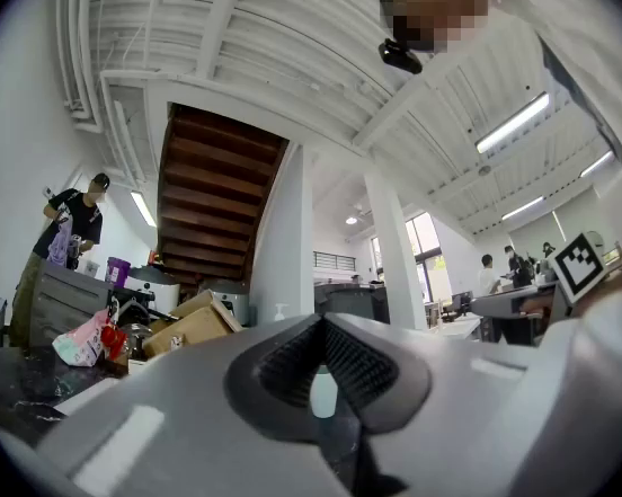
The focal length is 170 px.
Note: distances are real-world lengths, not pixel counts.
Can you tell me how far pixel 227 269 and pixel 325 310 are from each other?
5.755 feet

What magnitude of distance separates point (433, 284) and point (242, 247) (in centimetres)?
628.2

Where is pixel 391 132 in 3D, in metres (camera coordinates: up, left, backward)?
(1.263, -0.887, -1.505)

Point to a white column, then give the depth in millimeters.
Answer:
(283, 245), 1420 millimeters

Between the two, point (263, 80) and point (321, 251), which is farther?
point (321, 251)

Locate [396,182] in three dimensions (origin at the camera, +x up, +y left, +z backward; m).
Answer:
(0.859, -1.117, -1.973)

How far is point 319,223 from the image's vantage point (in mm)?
7072

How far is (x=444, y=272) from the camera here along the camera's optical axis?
502.0 cm

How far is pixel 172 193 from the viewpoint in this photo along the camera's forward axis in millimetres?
1480

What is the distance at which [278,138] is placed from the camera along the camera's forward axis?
1577mm

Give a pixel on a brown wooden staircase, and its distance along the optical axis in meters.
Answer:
(218,188), 1.672 meters

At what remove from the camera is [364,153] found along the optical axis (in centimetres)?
160.1

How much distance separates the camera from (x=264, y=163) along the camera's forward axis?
167.0 centimetres

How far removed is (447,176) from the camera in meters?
2.058

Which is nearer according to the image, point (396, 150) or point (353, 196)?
point (396, 150)

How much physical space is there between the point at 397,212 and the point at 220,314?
159.4 centimetres

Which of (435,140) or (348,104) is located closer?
(348,104)

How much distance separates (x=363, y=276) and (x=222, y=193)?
610.8cm

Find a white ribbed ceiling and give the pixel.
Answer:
[291,46]

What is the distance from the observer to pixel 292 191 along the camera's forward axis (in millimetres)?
1471
